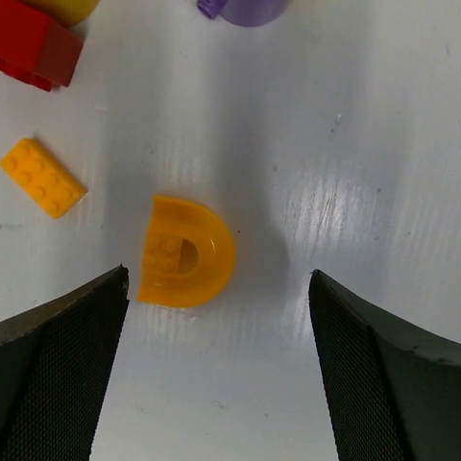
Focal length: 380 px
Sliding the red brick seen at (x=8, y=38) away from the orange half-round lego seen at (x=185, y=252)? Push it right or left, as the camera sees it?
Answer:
Left.
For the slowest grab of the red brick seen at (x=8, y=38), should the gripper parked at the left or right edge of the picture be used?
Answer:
Right.
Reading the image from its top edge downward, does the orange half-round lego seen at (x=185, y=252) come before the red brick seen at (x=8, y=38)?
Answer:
No.
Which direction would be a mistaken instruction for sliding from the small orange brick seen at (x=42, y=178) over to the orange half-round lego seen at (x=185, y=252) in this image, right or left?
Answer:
Left.
